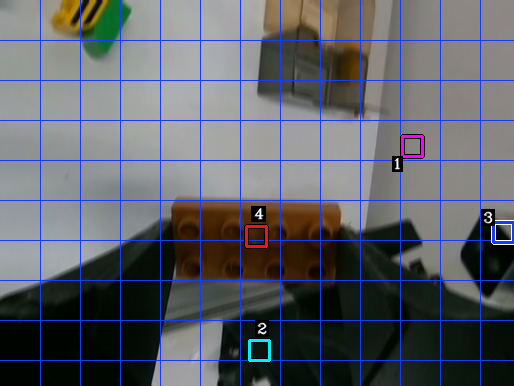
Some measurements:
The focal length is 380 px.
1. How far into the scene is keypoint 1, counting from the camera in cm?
70.6
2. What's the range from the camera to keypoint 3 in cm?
21.2
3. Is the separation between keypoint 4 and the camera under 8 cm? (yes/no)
No.
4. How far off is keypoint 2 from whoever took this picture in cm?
18.7
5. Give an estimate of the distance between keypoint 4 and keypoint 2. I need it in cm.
7.9
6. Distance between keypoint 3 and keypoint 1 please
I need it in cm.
52.9
